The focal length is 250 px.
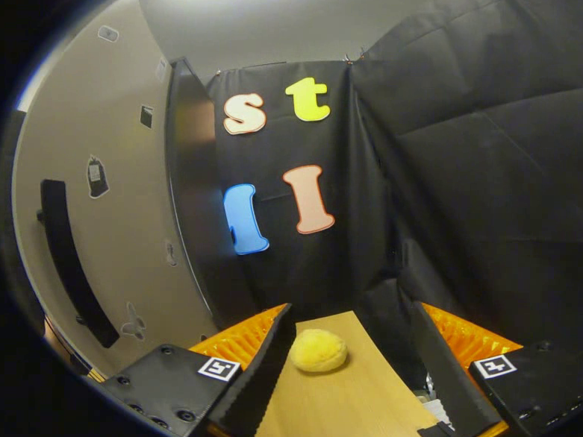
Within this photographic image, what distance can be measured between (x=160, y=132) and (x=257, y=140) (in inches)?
25.78

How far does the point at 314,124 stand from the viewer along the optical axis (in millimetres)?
1010

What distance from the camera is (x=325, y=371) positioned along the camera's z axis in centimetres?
52.1

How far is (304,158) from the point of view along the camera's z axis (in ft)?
3.29

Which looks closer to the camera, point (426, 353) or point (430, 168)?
point (426, 353)

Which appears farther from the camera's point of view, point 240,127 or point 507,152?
point 240,127

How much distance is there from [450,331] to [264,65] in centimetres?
138.8

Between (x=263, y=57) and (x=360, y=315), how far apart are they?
160.0cm

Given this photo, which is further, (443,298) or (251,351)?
(443,298)

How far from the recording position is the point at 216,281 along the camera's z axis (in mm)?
496

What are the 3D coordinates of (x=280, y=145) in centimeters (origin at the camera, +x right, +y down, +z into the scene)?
(-6.0, -35.7, 100.3)

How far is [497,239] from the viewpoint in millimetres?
416

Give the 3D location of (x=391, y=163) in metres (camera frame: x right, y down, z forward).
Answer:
(0.379, -0.242, 0.834)

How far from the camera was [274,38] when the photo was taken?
1.04 meters

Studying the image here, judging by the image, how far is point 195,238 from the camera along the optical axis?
1.478 ft

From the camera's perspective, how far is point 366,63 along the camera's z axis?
849mm

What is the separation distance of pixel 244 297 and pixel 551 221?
2.674ft
